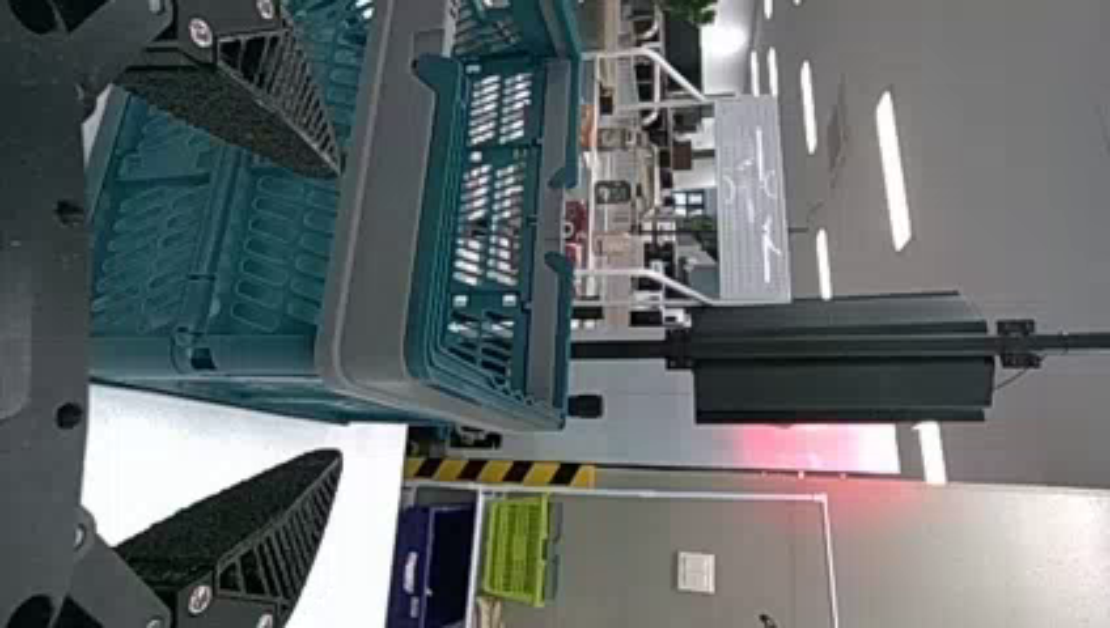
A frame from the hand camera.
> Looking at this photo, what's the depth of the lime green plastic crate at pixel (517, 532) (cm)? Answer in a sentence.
The distance between the camera and the lime green plastic crate at pixel (517, 532) comes out to 185.5 centimetres.
